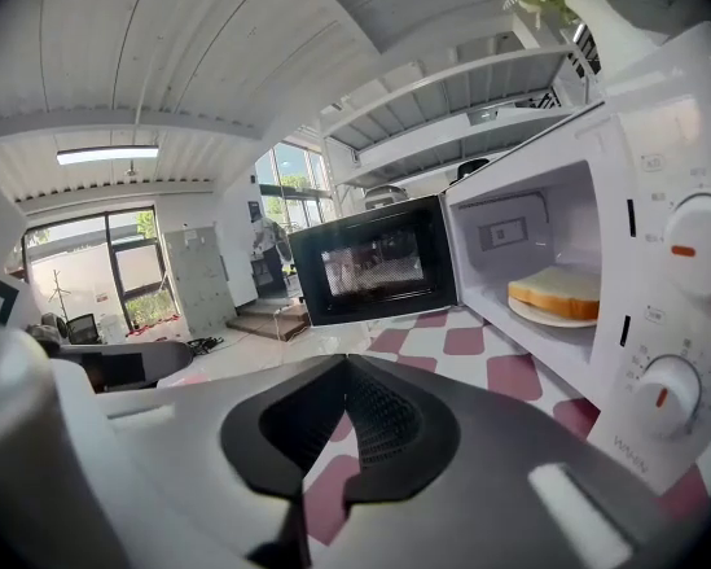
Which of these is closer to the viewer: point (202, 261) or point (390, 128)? point (390, 128)
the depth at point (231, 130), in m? 1.79 meters
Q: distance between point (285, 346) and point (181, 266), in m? 2.22 meters
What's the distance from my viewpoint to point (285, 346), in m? 2.11 meters
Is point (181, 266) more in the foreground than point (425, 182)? yep
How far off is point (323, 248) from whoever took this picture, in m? 0.43 meters
